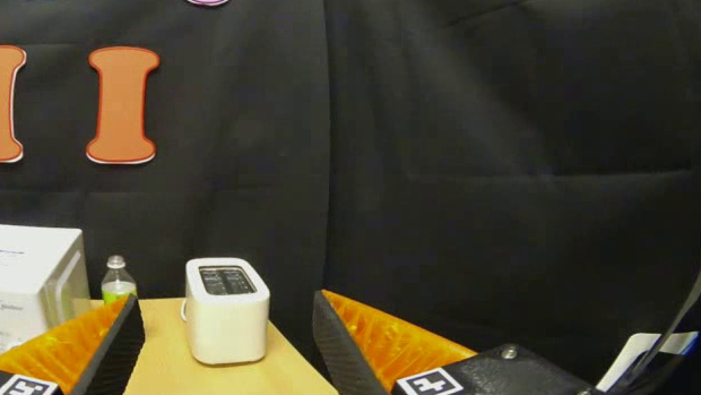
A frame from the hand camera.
Q: So how far away from us is pixel <481, 357> in this picture? Round it.
A: 4 inches, roughly.
Q: Please tell me the depth of pixel <301, 273> as seen from the camera. Round it.
A: The camera is 39 inches from pixel <301, 273>.
Q: Depth of pixel <377, 334> from the viewer? Round it.
A: The camera is 5 inches from pixel <377, 334>.
Q: How far into the scene is pixel <176, 1>, counting from the camera? Round it.
A: About 27 inches from the camera.
Q: nearer the camera? pixel <205, 35> or pixel <432, 375>
A: The nearer one is pixel <432, 375>.
Q: How far does the camera sit from pixel <176, 61>? Round it.
A: 29 inches or so.
